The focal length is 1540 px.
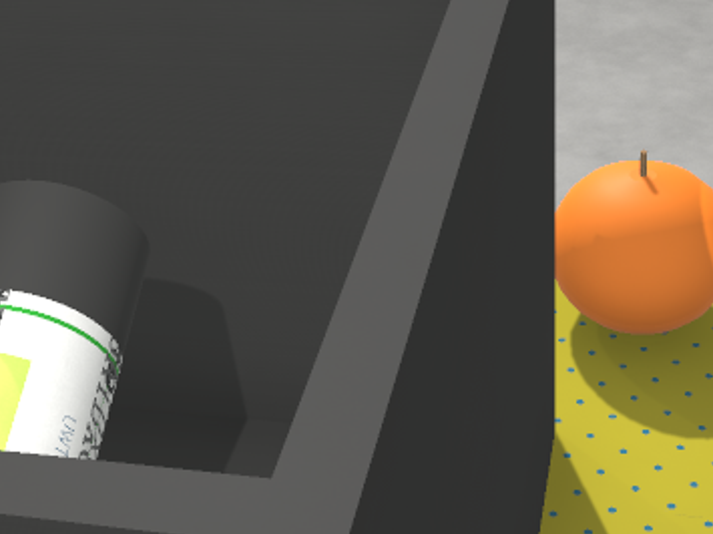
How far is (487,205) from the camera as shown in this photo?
0.34 m

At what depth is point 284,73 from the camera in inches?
19.65

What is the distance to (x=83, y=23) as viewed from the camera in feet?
1.65

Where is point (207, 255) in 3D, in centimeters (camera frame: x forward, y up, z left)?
(54.6, 0.4, 5.3)

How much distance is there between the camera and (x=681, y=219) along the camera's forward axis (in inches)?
22.94

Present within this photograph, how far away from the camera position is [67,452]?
438mm

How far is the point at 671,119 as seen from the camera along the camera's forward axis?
2.04 metres

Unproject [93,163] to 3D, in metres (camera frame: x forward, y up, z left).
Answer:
(0.534, 0.036, 0.092)

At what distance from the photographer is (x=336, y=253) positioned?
534mm

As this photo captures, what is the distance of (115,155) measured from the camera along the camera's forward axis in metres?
0.53

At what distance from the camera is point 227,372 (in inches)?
22.59

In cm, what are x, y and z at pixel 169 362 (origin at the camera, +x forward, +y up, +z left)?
(57.7, -3.6, 7.0)
